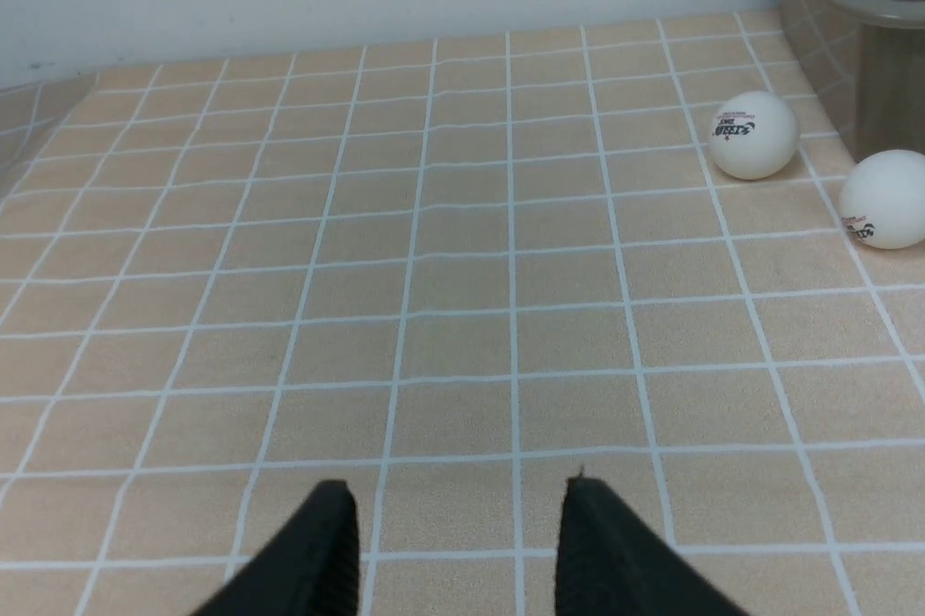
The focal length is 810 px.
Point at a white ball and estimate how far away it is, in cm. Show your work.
Position in the image: (892, 199)
Endpoints: (892, 150), (892, 248)
Apparent span = 248 - 150 = 98 px
Actual span ≈ 3.9 cm
Distance from the camera = focal length · actual span / apparent span = 810 · 3.9 / 98 = 32.2 cm
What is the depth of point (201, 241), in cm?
40.9
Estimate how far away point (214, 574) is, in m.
0.27
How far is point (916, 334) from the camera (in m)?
0.31
